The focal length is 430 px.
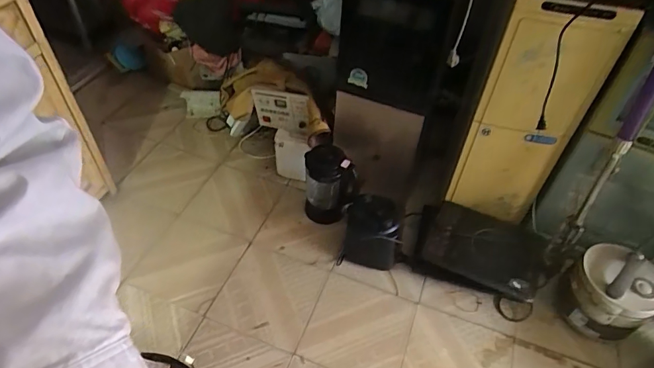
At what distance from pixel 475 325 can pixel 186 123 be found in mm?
1239

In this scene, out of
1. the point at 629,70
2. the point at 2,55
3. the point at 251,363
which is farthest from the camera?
the point at 251,363

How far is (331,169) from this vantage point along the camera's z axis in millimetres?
1251

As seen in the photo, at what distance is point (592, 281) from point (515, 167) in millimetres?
361

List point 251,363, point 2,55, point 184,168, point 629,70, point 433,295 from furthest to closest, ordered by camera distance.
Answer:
point 184,168
point 433,295
point 251,363
point 629,70
point 2,55

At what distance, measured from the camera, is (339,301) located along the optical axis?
129.0 cm

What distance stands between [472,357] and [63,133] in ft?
3.844

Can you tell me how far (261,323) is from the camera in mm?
1229

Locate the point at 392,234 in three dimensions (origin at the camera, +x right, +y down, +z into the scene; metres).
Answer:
(0.182, 0.141, 1.210)

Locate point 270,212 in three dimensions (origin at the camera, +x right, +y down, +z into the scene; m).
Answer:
(-0.192, 0.095, 1.470)

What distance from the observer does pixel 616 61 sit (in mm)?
1025

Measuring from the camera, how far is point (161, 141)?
1635 mm

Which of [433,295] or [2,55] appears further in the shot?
[433,295]

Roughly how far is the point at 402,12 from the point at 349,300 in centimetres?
80.5

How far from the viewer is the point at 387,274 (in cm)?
133.0

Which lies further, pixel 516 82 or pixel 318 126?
pixel 318 126

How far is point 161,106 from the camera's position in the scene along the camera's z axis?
1.749 m

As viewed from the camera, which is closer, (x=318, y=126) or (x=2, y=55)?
(x=2, y=55)

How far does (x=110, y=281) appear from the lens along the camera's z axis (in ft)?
1.037

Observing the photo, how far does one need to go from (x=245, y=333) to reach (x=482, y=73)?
99.4cm

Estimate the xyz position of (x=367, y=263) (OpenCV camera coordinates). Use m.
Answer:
(0.126, 0.245, 1.345)

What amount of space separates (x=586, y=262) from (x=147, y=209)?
1346mm

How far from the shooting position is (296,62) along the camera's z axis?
4.503ft
